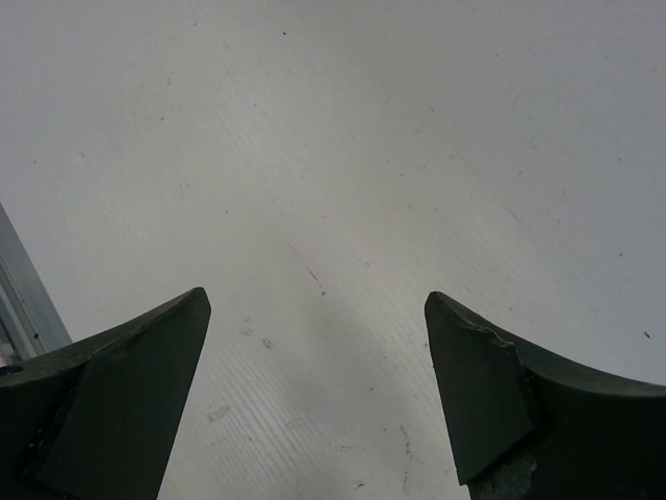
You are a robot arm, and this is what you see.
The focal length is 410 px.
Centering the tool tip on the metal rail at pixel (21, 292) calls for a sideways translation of 212 millimeters left.
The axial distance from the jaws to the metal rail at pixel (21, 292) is 75 millimeters.
